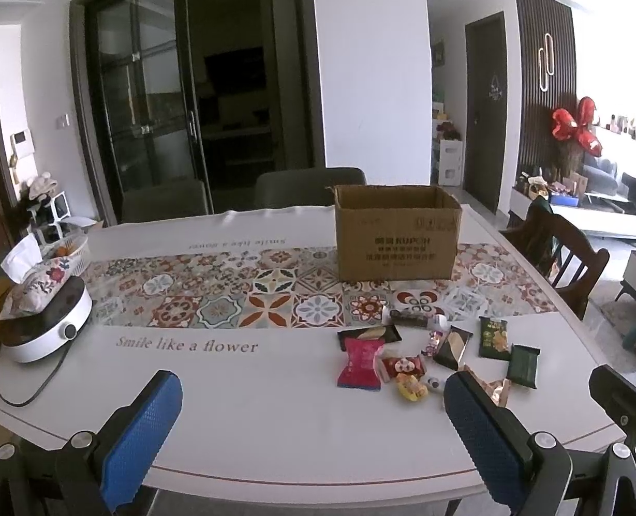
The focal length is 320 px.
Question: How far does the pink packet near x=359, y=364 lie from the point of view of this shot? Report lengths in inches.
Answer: Looks like 15.5 inches.

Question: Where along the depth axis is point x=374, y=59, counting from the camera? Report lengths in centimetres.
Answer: 138.7 centimetres from the camera.

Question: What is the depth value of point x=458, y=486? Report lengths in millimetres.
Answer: That's 246 millimetres.

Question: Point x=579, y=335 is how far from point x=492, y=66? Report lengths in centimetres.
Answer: About 315.8 centimetres, straight-line.

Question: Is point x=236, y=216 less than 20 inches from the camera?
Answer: No.

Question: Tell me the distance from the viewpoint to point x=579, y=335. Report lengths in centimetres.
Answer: Depth: 41.0 centimetres.

